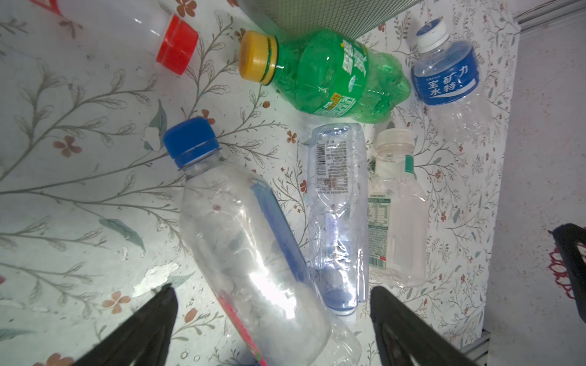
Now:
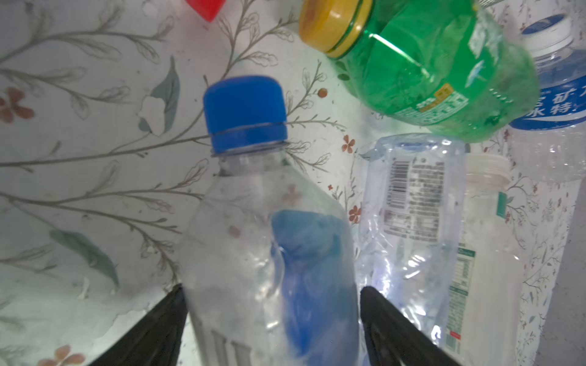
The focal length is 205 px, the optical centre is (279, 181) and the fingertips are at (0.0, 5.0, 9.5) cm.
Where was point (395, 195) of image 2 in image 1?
[320, 167]
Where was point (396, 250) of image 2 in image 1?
[325, 203]
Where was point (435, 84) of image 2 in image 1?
[328, 93]
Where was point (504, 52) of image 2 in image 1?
[370, 67]
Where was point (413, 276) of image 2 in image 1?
[338, 217]
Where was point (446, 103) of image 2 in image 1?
[341, 103]
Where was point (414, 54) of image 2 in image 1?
[312, 78]
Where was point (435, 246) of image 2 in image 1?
[347, 195]
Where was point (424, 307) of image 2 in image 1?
[346, 236]
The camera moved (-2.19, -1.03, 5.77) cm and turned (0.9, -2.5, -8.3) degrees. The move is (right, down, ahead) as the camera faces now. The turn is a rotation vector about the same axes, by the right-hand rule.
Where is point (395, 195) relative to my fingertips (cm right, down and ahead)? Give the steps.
Match in image 1: (320, 167)
Lens distortion: small
With the camera's turn undone = (320, 167) rotated by (-0.9, 2.5, 8.3) degrees = (331, 177)
Parallax in x = 331 − 395 = -64 px
Pixels from centre = 331 − 279 = 52 px
Depth = (focal length × move right − pixels from centre × move ahead) / parallax = (205 × (-2.19) − 52 × 5.77) / (-64) = (-448.95 − 300.04) / (-64) = -748.99 / (-64) = 11.7 cm
Right of the camera = (x − centre x) × depth / focal length = (395 − 279) × 11.7 / 205 = 6.6 cm
Down from the camera = (y − centre y) × depth / focal length = (195 − 181) × 11.7 / 205 = 0.8 cm
From the fingertips = (right, down, depth) − fingertips = (6.6, 0.8, 11.7) − (0.0, 5.0, 9.5) = (6.6, -4.2, 2.2) cm
Between the fingers? no
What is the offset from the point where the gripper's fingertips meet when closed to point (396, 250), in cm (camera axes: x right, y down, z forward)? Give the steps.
Match in image 1: (325, 203)
Lens distortion: small
With the camera's turn undone = (325, 203) rotated by (-0.9, 2.5, 8.3) degrees = (331, 214)
Parallax in x = 331 − 396 = -65 px
Pixels from centre = 331 − 279 = 52 px
Depth = (focal length × move right − pixels from centre × move ahead) / parallax = (205 × (-2.19) − 52 × 5.77) / (-65) = (-448.95 − 300.04) / (-65) = -748.99 / (-65) = 11.5 cm
Right of the camera ≈ 6.6 cm
Down from the camera ≈ 3.7 cm
From the fingertips = (right, down, depth) − fingertips = (6.6, 3.7, 11.5) − (0.0, 5.0, 9.5) = (6.6, -1.3, 2.0) cm
Between the fingers? no
